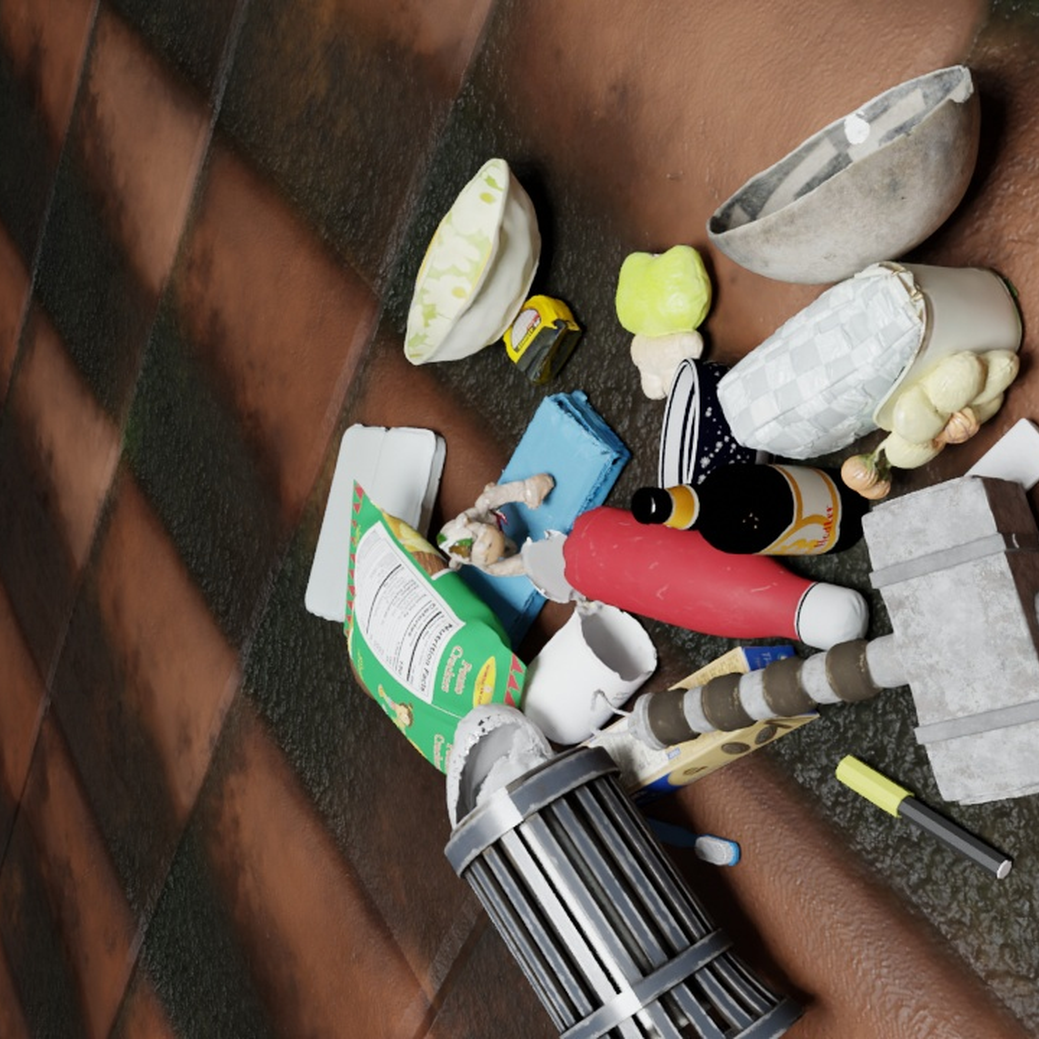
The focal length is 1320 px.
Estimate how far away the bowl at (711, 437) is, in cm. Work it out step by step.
Opposite edges: (696, 359), (696, 484)
Real size ≈ 8.8 cm
Size in pixels = 484 − 359 = 125 px
Distance = focal length × real size ÷ size in pixels = 1320 × 8.8 ÷ 125 = 92.9 cm
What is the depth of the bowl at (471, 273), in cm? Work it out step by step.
Opposite edges: (504, 159), (422, 364)
Real size ≈ 19.1 cm
Size in pixels = √((504 − 422)² + (364 − 159)²) = 221 px
Distance = focal length × real size ÷ size in pixels = 1320 × 19.1 ÷ 221 = 114.1 cm
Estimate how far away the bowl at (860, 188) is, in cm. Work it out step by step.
Opposite edges: (712, 245), (975, 87)
Real size ≈ 18.9 cm
Size in pixels = √((975 − 712)² + (245 − 87)²) = 307 px
Distance = focal length × real size ÷ size in pixels = 1320 × 18.9 ÷ 307 = 81.3 cm
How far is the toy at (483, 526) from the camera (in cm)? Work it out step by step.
Opposite edges: (450, 566), (552, 477)
Real size ≈ 10.9 cm
Size in pixels = √((552 − 450)² + (566 − 477)²) = 135 px
Distance = focal length × real size ÷ size in pixels = 1320 × 10.9 ÷ 135 = 106.6 cm
